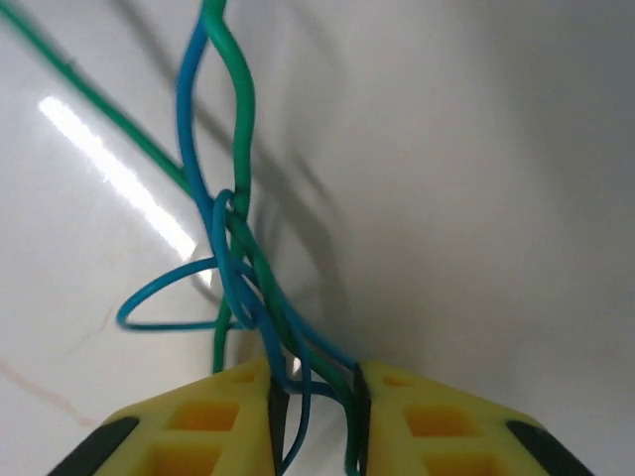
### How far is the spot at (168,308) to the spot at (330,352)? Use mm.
40

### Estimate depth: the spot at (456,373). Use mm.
97

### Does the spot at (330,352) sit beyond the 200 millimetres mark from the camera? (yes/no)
no

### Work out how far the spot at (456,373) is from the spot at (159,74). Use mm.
96

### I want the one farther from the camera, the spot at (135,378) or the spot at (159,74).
spot at (135,378)

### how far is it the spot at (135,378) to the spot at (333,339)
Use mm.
52

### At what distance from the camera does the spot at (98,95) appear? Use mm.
77

